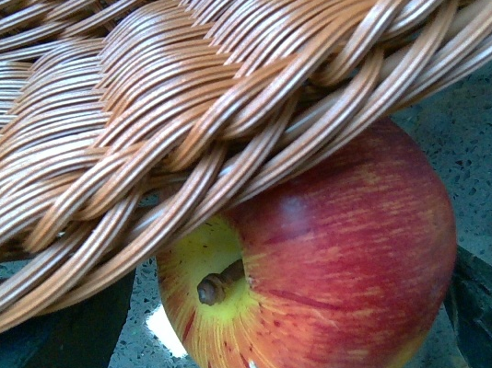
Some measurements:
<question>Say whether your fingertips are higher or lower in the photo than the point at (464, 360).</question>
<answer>higher</answer>
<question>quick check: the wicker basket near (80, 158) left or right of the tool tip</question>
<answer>left</answer>
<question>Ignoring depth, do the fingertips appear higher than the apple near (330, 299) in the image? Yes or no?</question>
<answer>yes</answer>
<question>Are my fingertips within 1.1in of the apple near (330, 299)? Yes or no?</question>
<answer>no</answer>
